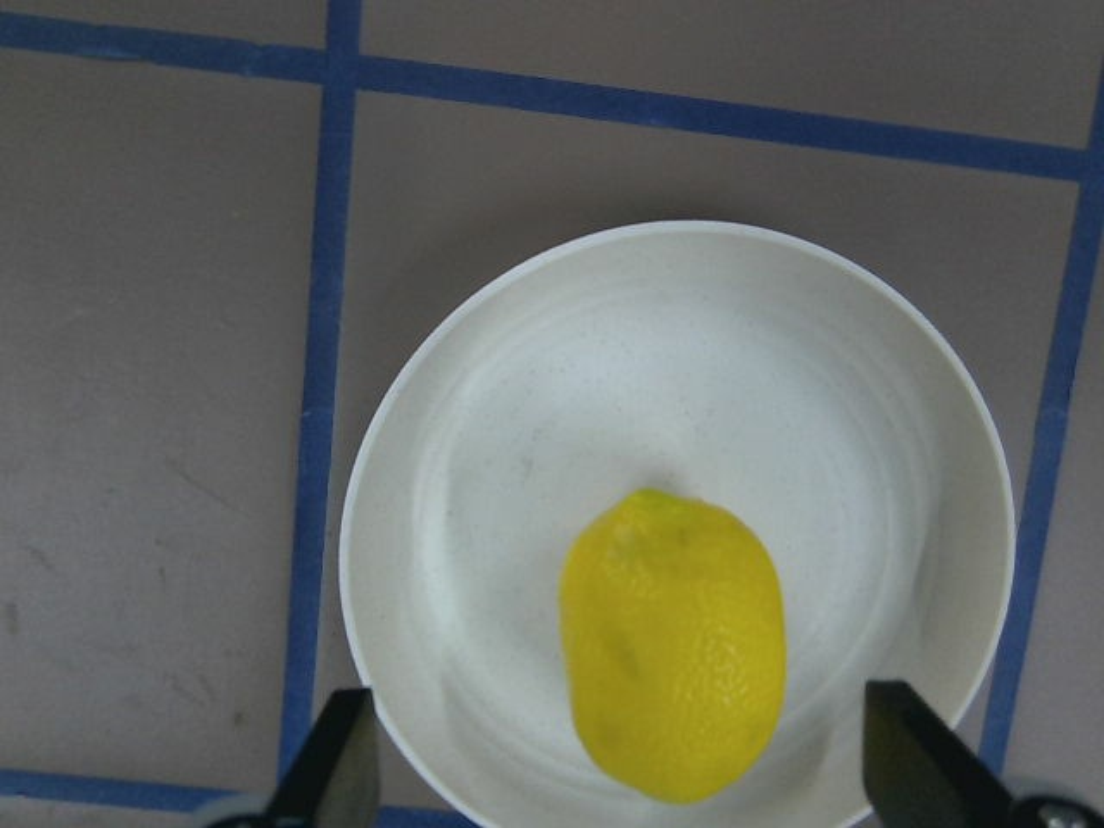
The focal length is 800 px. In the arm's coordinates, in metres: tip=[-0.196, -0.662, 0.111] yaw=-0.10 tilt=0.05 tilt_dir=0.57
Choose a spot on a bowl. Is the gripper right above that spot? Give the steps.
Bowl: pixel (730, 366)
Spot straight below the gripper: (596, 627)
Gap right in the image ≈ 0.047 m
Gap up in the image ≈ 0.064 m
Image right, in the arm's axes = (cos(yaw), sin(yaw)) = (cos(-0.10), sin(-0.10)) = (0.995, -0.100)
Image up, in the arm's axes = (-sin(yaw), cos(yaw)) = (0.100, 0.995)
Move = gap right × image right + gap up × image up = 0.047 × (0.995, -0.100) + 0.064 × (0.100, 0.995) = (0.053, 0.059) m
Goal = tip + move = (-0.196, -0.662) + (0.053, 0.059) = (-0.143, -0.603) m
Distance to move = √(0.053² + 0.059²) = 0.079 m
Lined up (within 0.02 m)? 0.079 ≥ 0.02, so no
